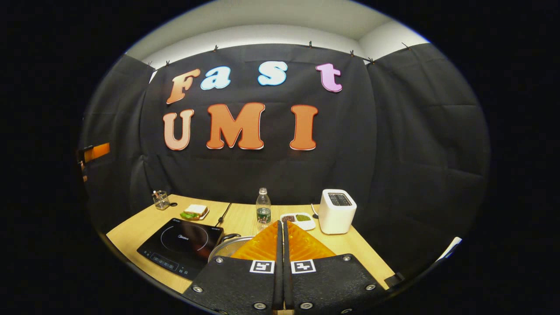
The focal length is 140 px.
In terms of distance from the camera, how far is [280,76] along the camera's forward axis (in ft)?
2.531

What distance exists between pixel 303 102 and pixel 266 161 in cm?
49.2

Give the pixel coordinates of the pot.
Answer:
[227,246]

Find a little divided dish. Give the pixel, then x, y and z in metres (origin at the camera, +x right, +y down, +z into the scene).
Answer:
(298,220), at (0.083, 0.309, 0.595)

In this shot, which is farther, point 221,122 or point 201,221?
point 221,122

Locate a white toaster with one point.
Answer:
[336, 210]

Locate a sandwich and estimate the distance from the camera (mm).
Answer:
[194, 211], 543 mm

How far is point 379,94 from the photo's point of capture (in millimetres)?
733

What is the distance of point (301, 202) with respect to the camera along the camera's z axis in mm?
894

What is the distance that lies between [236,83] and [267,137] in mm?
483

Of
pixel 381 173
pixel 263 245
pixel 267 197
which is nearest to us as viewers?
pixel 263 245

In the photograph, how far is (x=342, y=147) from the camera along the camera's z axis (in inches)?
33.71

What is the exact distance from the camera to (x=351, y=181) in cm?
86.7

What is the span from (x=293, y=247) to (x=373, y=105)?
1141mm

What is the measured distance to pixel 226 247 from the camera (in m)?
0.325

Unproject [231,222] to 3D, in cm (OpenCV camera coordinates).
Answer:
(-23.0, 32.4, 57.2)

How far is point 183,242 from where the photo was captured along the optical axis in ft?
1.016

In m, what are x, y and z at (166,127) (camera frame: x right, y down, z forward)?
(-0.861, -0.295, 0.757)

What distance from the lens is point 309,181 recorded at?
880 mm

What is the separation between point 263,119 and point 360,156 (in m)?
0.695

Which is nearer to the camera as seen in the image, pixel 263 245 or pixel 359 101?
pixel 263 245

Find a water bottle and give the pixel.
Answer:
(263,208)
